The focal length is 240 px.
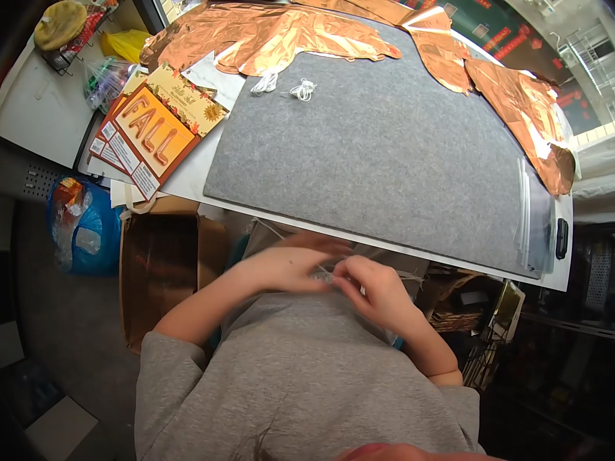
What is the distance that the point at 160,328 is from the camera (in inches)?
12.22

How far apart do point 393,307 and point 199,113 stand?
1.239 ft

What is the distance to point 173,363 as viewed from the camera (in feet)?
0.762

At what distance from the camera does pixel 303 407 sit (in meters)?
0.187

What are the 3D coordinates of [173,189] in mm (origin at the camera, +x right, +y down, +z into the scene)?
(-186, -56, 285)

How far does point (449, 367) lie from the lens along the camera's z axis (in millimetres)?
313

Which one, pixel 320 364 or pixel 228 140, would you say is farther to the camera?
pixel 228 140

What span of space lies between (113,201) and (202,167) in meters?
0.547

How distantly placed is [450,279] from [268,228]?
22.96 inches

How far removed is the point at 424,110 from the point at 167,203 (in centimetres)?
66.7

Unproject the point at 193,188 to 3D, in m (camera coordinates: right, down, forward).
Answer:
(-0.152, -0.055, 0.285)

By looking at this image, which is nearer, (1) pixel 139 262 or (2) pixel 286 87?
(2) pixel 286 87

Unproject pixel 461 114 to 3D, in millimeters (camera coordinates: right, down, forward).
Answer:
(274, -211, 320)

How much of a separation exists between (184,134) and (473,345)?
0.975 metres

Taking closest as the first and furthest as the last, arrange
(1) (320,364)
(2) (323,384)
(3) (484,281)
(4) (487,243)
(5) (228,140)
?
1. (2) (323,384)
2. (1) (320,364)
3. (5) (228,140)
4. (4) (487,243)
5. (3) (484,281)

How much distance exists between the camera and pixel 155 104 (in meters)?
0.274

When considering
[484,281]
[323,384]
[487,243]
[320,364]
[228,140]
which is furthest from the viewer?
[484,281]

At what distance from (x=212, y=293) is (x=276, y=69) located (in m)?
0.348

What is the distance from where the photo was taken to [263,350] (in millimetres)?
248

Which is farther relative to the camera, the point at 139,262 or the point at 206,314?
the point at 139,262

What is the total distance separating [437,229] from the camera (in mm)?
301

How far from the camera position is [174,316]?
0.316 m

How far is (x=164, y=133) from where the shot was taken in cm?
27.3
